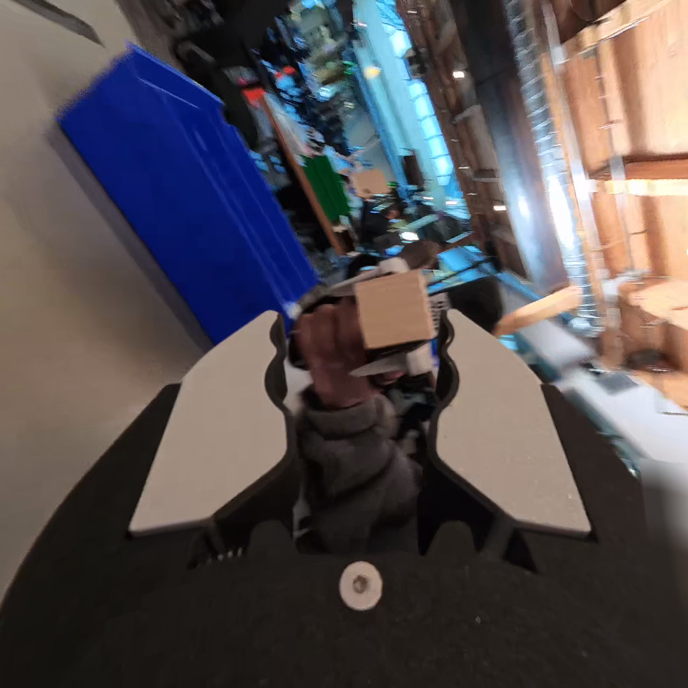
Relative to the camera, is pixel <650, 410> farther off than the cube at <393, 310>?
Yes
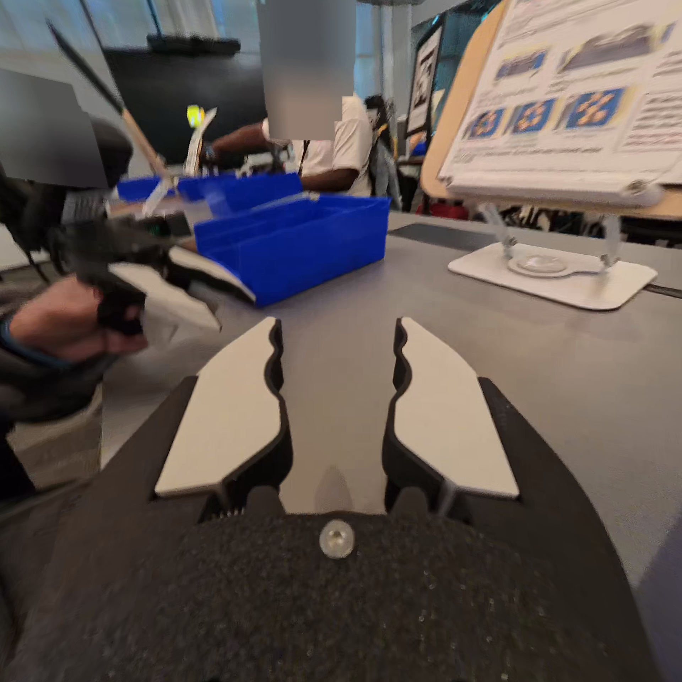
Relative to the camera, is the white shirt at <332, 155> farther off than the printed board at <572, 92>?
Yes
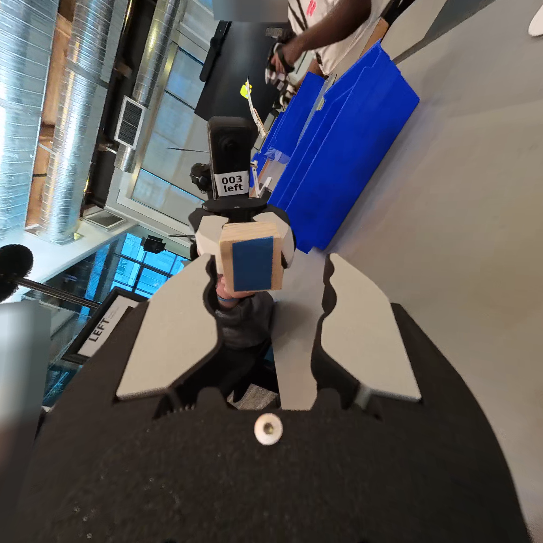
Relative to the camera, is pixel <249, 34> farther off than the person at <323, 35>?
Yes
